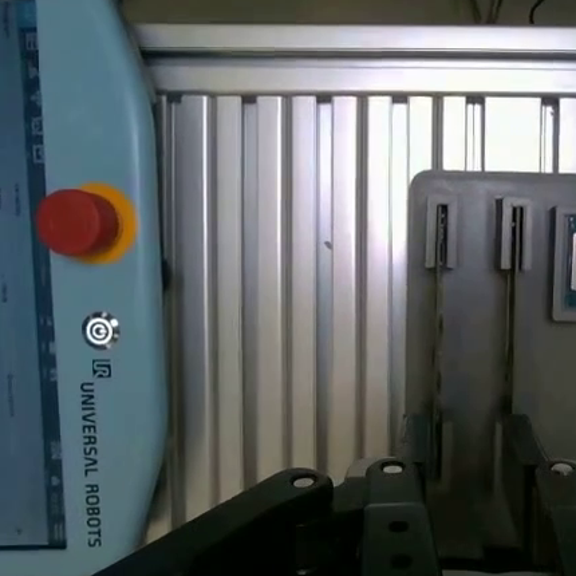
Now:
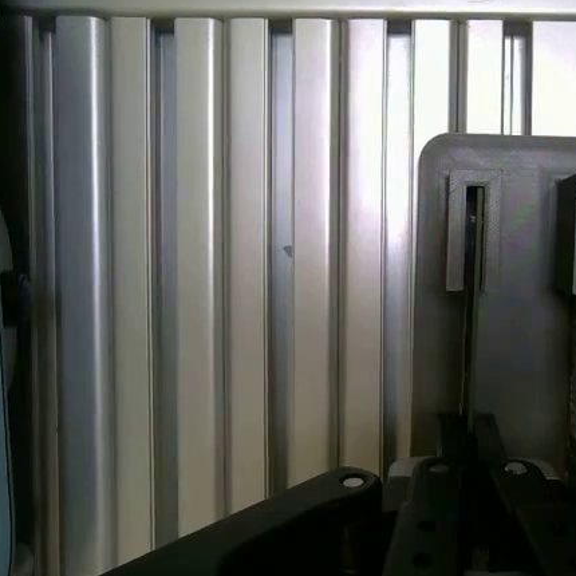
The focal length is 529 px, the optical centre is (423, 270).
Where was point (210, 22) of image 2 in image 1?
[279, 99]
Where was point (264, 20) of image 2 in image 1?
[313, 97]
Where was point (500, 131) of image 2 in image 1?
[464, 167]
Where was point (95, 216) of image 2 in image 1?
[206, 222]
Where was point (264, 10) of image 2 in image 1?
[312, 90]
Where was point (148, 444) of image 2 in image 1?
[239, 367]
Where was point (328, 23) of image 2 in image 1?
[354, 99]
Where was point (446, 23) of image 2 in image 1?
[430, 98]
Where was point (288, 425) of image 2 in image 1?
[329, 356]
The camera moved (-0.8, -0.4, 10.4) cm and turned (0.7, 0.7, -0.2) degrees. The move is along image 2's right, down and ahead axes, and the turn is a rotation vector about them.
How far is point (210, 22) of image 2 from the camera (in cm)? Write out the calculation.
Match in image 1: (279, 99)
Lens distortion: small
Without the rotation = (279, 99) rotated by (-0.7, -0.7, 0.2) degrees = (273, 105)
Parallax in y = 105 - 22 = 83 px
Pixels from centre = 105 - 270 = -165 px
Depth = (focal length · move down - pixels from centre · move ahead) / parallax = (529 · (-0.4) - (-165) · 10.4) / 83 = (-211.6 - (-1716)) / 83 = 1504.4 / 83 = 18.1 cm
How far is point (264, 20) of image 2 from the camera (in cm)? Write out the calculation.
Match in image 1: (313, 97)
Lens distortion: small
Without the rotation = (313, 97) rotated by (-0.7, -0.7, 0.2) degrees = (307, 103)
Parallax in y = 103 - 20 = 83 px
Pixels from centre = 103 - 270 = -167 px
Depth = (focal length · move down - pixels from centre · move ahead) / parallax = (529 · (-0.4) - (-167) · 10.4) / 83 = (-211.6 - (-1736.8)) / 83 = 1525.2 / 83 = 18.4 cm
